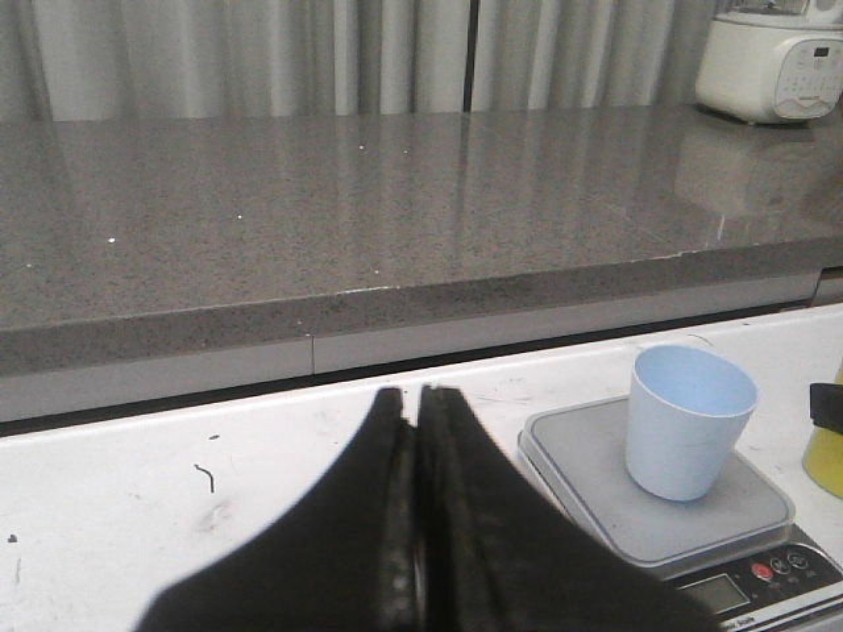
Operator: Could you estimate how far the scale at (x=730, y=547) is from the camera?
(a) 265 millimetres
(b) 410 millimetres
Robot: b
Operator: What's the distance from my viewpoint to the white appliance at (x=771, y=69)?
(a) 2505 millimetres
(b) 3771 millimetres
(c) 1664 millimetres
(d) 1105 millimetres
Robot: d
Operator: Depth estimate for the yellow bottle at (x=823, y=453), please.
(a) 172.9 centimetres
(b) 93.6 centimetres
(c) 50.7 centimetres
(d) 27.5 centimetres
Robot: c
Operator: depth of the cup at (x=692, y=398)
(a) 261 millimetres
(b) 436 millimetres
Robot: b
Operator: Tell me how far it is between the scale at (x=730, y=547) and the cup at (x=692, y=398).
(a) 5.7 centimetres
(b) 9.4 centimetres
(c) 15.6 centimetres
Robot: b
